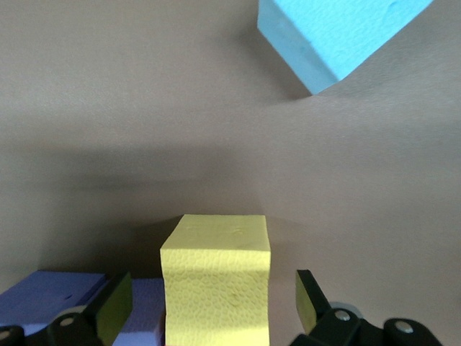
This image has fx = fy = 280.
Horizontally, the gripper falls on this side of the blue block at column 324, row 37 in the photo: left
To place the blue block at column 324, row 37 at the yellow block at column 215, row 255, the robot would have to move it horizontally to the left in the image.
The blue block at column 324, row 37 is the target; the vertical direction the yellow block at column 215, row 255 needs to travel in the image is up.
